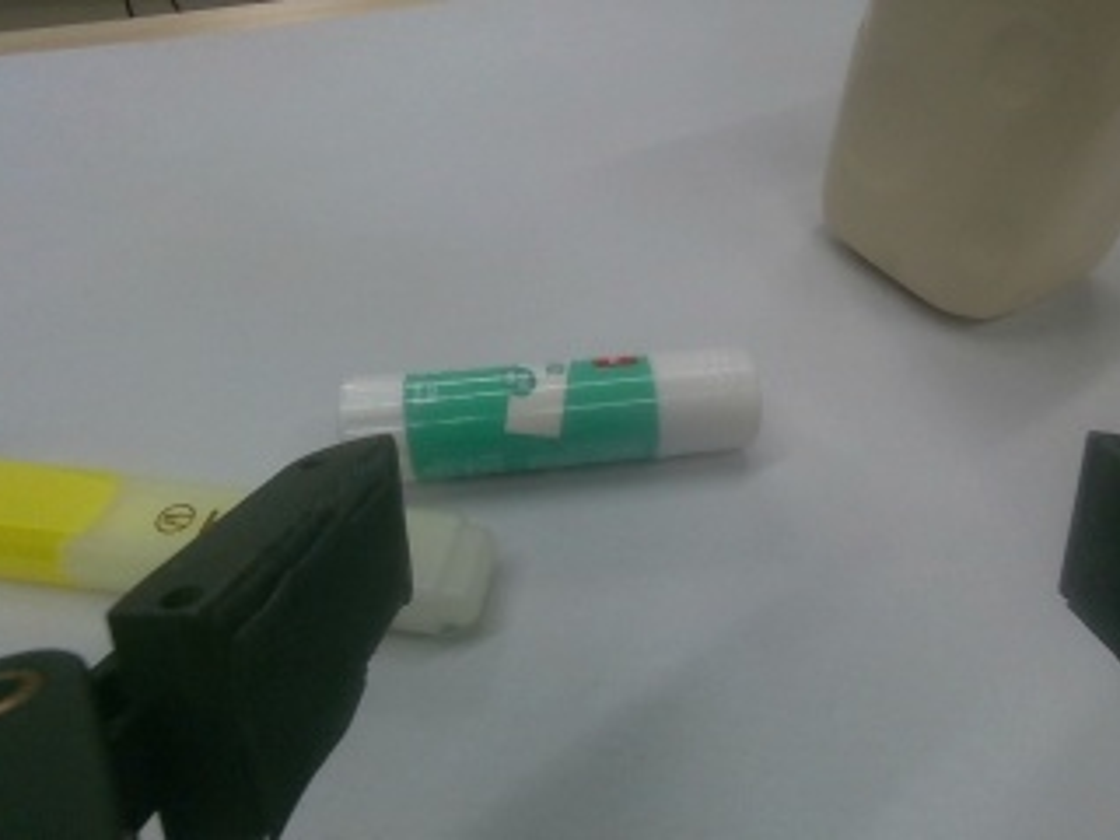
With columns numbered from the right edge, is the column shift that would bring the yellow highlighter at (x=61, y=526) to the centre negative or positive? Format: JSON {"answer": "negative"}
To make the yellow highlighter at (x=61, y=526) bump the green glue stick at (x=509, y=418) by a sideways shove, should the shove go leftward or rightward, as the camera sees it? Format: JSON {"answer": "rightward"}
